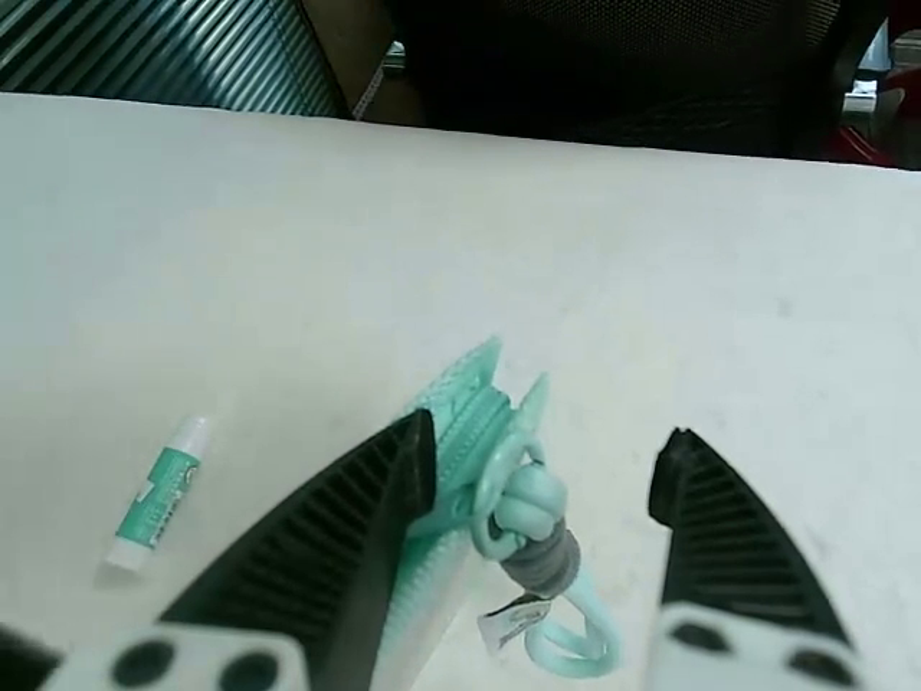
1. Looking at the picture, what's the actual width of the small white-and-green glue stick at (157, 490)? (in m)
roughly 0.018 meters
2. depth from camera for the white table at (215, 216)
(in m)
Maybe 0.362 meters.
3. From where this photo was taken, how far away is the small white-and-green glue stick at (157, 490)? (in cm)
Close to 30.2 centimeters.
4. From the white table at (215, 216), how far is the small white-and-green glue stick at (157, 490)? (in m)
~0.149 meters
